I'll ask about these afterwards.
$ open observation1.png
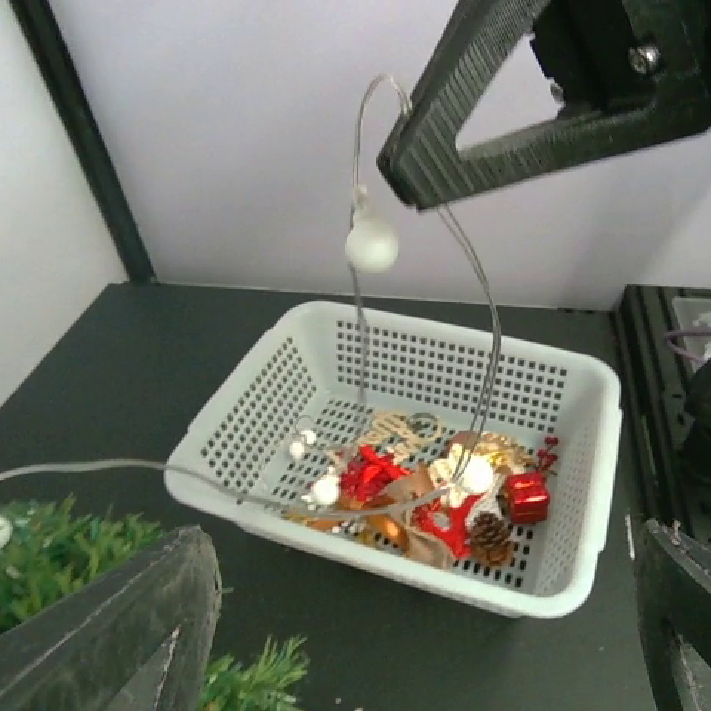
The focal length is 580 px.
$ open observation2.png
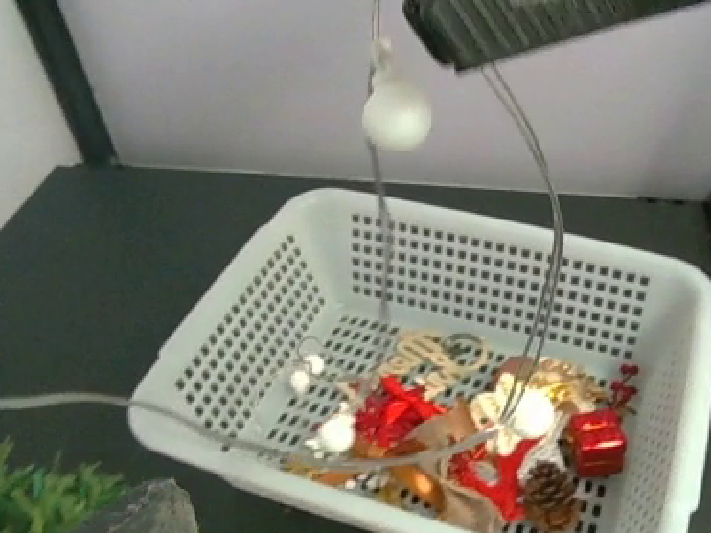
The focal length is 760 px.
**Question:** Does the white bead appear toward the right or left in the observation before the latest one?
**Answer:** Right.

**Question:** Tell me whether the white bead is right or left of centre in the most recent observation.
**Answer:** Right.

